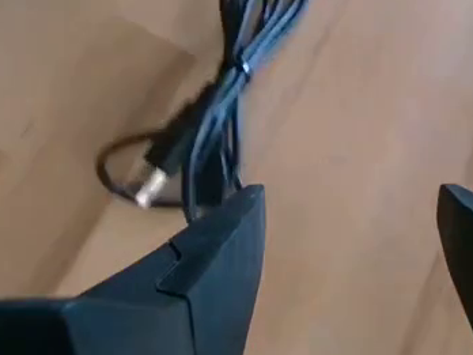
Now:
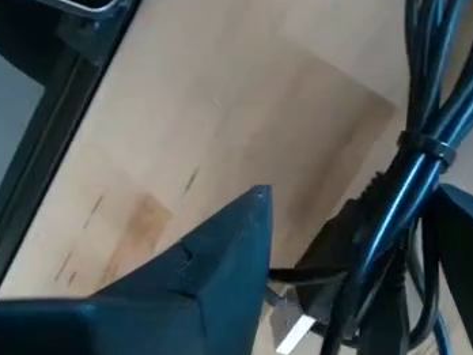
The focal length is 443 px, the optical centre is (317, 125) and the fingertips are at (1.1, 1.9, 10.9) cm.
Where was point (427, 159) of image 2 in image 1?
[237, 72]
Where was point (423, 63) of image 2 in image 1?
[233, 20]
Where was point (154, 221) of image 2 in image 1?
out of view
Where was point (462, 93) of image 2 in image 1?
[255, 39]
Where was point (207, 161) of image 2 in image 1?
[41, 109]
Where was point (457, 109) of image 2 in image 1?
[253, 46]
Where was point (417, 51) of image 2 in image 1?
[230, 13]
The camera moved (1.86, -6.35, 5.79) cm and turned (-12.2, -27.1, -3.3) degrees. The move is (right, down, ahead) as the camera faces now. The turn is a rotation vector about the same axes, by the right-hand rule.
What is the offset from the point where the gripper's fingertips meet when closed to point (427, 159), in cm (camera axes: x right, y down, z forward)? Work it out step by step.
In image 1: (237, 72)
Lens distortion: small
Without the rotation = (237, 72) rotated by (12.2, 27.1, 3.3) degrees = (460, -31)
Parallax in y = -31 − 159 = -190 px
Pixels from centre = -31 − 125 = -156 px
Depth = (focal length × move down − pixels from centre × move ahead) ÷ parallax = (443 × (-6.35) − (-156) × 5.79) ÷ (-190) = (-2813.05 − (-903.24)) ÷ (-190) = -1909.81 ÷ (-190) = 10.1 cm
Right of the camera = (x − centre x) × depth ÷ focal length = (427 − 317) × 10.1 ÷ 443 = 2.5 cm
Down from the camera = (y − centre y) × depth ÷ focal length = (159 − 125) × 10.1 ÷ 443 = 0.8 cm
Offset = (right, down, depth) − fingertips = (2.5, 0.8, 10.1) − (1.1, 1.9, 10.9) = (1.4, -1.1, -0.8) cm
Would closing now pinch that exact spot? maybe
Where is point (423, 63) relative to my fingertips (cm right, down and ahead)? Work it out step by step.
In image 1: (233, 20)
Lens distortion: small
Without the rotation = (233, 20) rotated by (12.2, 27.1, 3.3) degrees = (460, -92)
Parallax in y = -92 − 63 = -155 px
Pixels from centre = -92 − 125 = -217 px
Depth = (focal length × move down − pixels from centre × move ahead) ÷ parallax = (443 × (-6.35) − (-217) × 5.79) ÷ (-155) = (-2813.05 − (-1256.43)) ÷ (-155) = -1556.62 ÷ (-155) = 10.0 cm
Right of the camera = (x − centre x) × depth ÷ focal length = (423 − 317) × 10.0 ÷ 443 = 2.4 cm
Down from the camera = (y − centre y) × depth ÷ focal length = (63 − 125) × 10.0 ÷ 443 = -1.4 cm
Offset = (right, down, depth) − fingertips = (2.4, -1.4, 10.0) − (1.1, 1.9, 10.9) = (1.3, -3.3, -0.9) cm
Would closing now pinch that exact spot? no
